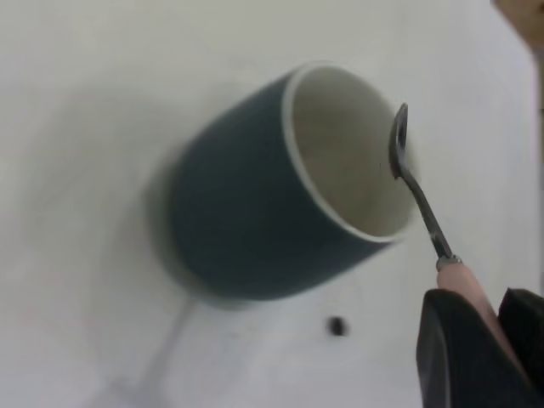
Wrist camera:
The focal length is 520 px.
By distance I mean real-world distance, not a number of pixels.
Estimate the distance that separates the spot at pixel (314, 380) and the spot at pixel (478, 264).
approx. 213 mm
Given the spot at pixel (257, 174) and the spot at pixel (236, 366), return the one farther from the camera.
the spot at pixel (236, 366)
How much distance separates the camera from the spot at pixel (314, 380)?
approx. 275 mm
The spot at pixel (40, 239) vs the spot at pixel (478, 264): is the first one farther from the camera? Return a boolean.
false
